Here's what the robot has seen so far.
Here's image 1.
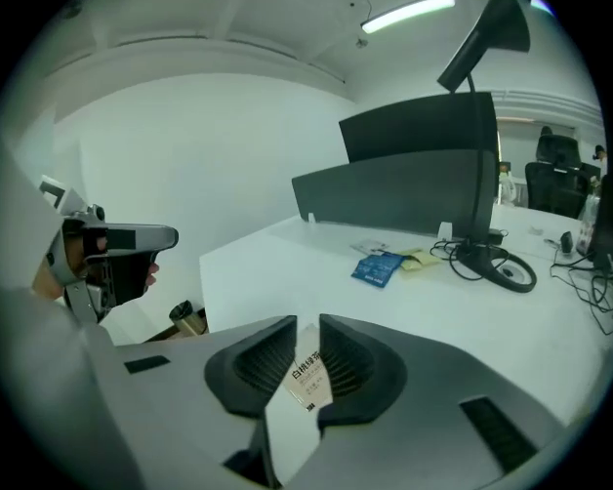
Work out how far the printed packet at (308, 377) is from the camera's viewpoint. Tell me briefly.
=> That's 157 millimeters.
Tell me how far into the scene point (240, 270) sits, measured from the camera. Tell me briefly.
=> Somewhere near 475 millimeters.
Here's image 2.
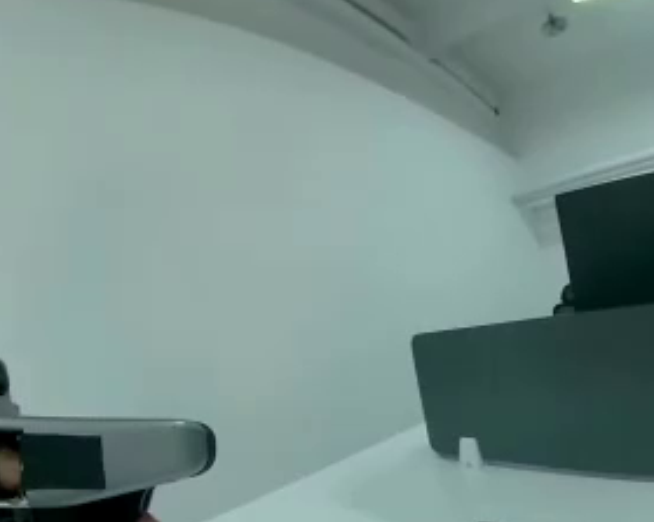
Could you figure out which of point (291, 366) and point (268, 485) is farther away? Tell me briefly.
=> Point (291, 366) is further.
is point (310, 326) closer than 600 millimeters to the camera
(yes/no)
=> no
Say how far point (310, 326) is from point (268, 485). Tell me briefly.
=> The distance is about 660 millimeters.
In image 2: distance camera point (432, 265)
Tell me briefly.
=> Roughly 2114 millimeters from the viewpoint.
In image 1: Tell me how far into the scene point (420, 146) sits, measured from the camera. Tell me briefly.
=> About 389 millimeters.
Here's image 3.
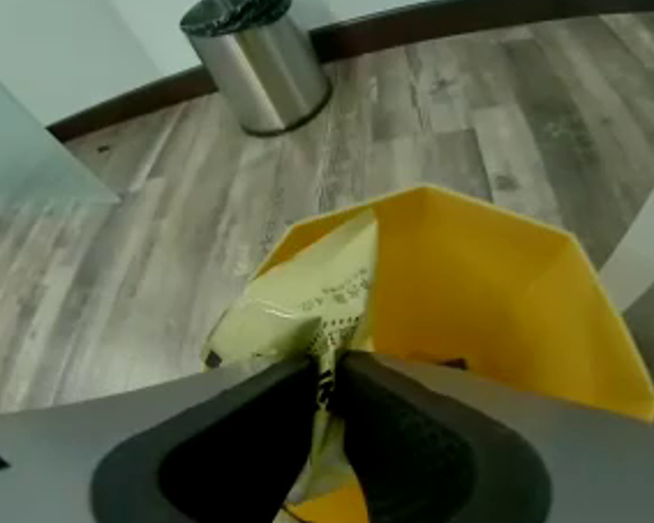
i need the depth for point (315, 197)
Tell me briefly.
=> Close to 608 millimeters.
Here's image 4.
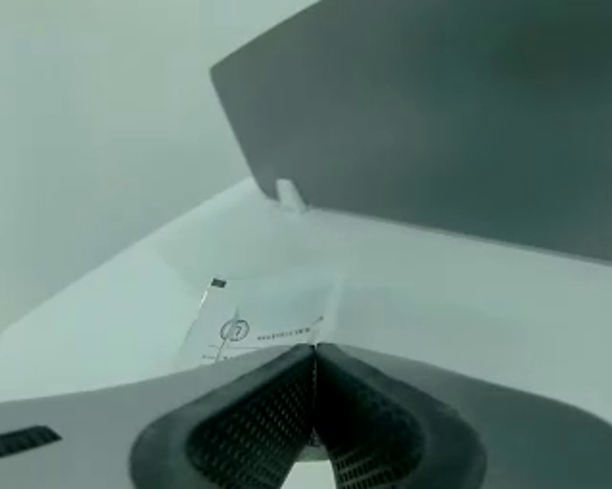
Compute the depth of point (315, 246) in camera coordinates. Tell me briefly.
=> That's 361 millimeters.
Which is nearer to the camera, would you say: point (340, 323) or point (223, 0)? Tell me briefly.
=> Point (340, 323) is the nearer one.
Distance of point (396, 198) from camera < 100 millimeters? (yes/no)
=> no
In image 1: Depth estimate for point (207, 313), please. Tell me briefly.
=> It's 305 millimeters away.
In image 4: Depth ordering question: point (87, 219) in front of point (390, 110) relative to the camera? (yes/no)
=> no
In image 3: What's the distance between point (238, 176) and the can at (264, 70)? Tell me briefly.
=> My estimate is 226 millimeters.
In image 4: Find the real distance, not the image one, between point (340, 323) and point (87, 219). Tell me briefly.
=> approx 922 millimeters
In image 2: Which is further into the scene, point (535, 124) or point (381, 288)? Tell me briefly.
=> The more distant is point (535, 124).
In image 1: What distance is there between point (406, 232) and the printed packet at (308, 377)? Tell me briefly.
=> About 480 millimeters.
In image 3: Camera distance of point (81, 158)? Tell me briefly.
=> The depth is 1022 millimeters.
